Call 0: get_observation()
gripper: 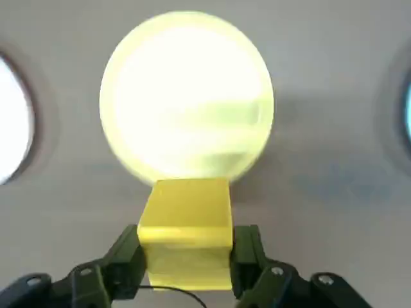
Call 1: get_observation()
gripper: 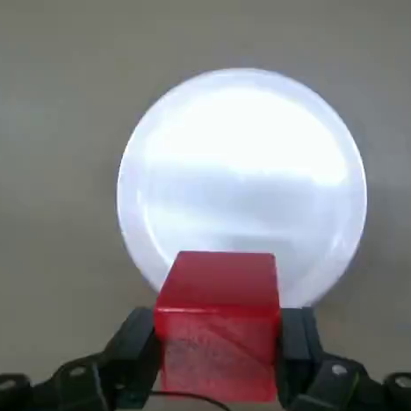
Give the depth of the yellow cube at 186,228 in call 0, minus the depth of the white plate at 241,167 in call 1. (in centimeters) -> -13.8cm
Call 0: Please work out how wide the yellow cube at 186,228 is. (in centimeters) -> Roughly 4.5cm
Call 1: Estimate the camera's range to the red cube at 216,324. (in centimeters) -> Roughly 11.9cm
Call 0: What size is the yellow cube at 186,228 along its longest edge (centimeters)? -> Roughly 6.4cm
